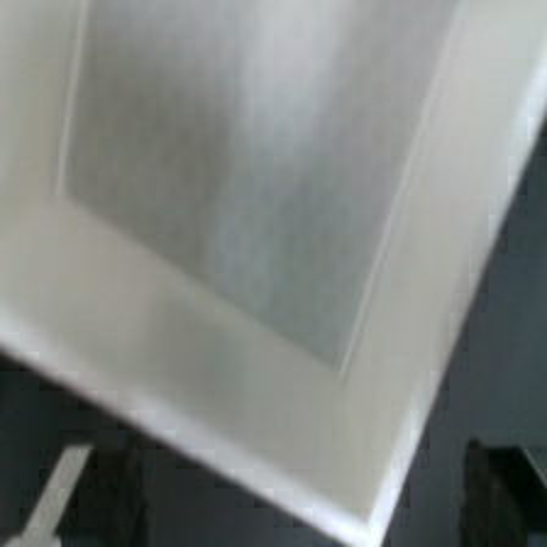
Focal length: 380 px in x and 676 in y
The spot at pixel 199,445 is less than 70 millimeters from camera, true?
No.
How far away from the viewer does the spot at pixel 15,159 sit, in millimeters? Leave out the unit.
106
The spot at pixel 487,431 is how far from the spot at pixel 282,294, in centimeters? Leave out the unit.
8.0
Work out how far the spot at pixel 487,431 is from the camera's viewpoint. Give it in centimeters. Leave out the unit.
13.9
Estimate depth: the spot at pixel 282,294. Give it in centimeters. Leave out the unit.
12.6
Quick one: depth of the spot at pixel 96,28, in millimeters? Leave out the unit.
109
